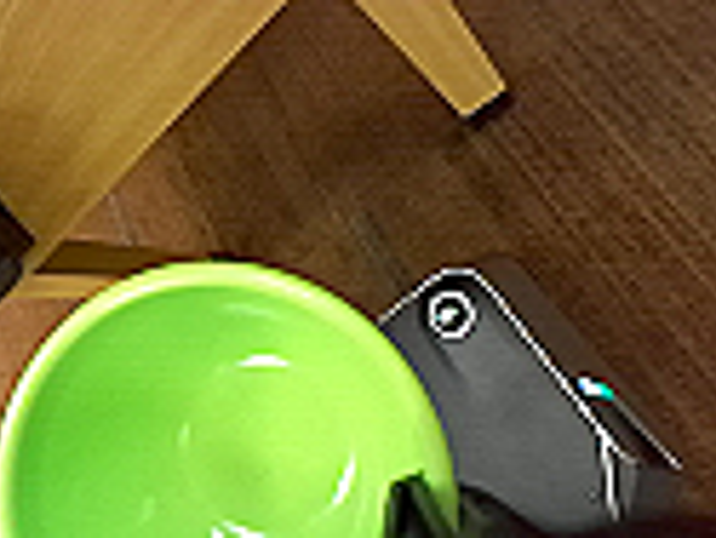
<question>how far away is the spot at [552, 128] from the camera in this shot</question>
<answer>Estimated at 32.6in.</answer>
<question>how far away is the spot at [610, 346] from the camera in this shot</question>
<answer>Estimated at 30.8in.</answer>
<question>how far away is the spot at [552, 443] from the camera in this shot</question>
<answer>Estimated at 20.6in.</answer>
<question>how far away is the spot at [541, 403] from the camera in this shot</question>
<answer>Estimated at 21.0in.</answer>
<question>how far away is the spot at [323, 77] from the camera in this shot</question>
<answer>Estimated at 41.7in.</answer>
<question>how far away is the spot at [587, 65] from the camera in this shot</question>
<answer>Estimated at 31.7in.</answer>
